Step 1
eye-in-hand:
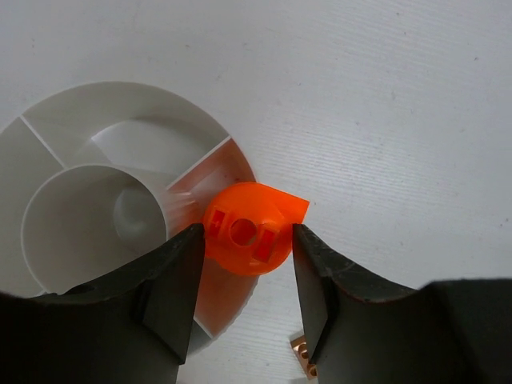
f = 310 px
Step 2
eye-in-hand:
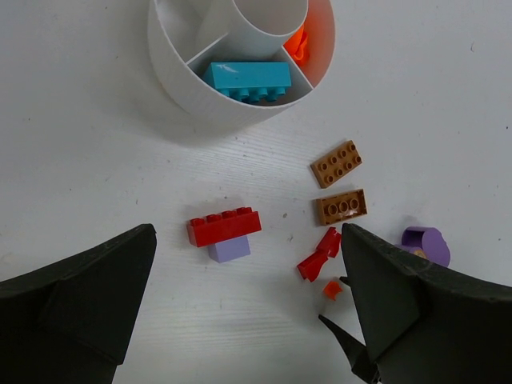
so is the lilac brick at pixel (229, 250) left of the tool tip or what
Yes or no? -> Yes
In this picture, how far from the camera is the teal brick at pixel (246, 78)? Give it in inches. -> 9.2 inches
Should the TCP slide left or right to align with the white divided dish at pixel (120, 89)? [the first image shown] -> Left
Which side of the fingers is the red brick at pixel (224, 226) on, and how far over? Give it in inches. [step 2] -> Left: 0.9 inches
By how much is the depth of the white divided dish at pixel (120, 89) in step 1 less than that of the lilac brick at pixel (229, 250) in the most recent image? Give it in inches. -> 5.1 inches
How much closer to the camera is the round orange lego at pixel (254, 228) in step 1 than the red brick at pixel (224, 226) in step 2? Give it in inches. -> 5.6 inches
